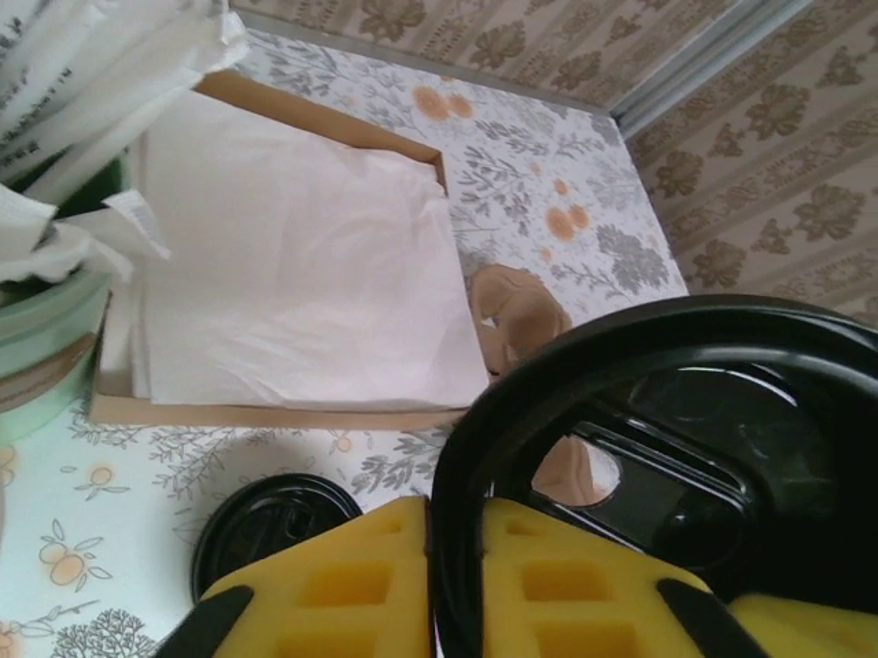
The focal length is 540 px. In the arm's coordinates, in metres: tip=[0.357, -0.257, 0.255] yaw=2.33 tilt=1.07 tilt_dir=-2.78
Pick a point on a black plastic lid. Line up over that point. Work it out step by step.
Black plastic lid: pixel (686, 411)
Going straight down, the gripper lands at: (181, 581)
Error right in the image ≈ 0.033 m
Error up in the image ≈ 0.019 m
Image right, in the arm's axes = (cos(yaw), sin(yaw)) = (cos(2.33), sin(2.33)) = (-0.688, 0.725)
Image up, in the arm's axes = (-sin(yaw), cos(yaw)) = (-0.725, -0.688)
Move = error right * image right + error up * image up = 0.033 * (-0.688, 0.725) + 0.019 * (-0.725, -0.688) = (-0.036, 0.011) m
Goal = tip + move = (0.357, -0.257) + (-0.036, 0.011) = (0.321, -0.246) m
Distance to move = sqrt((-0.036)^2 + 0.011^2) = 0.038 m
Lined up already (within 0.02 m)? 0.038 >= 0.02, so no
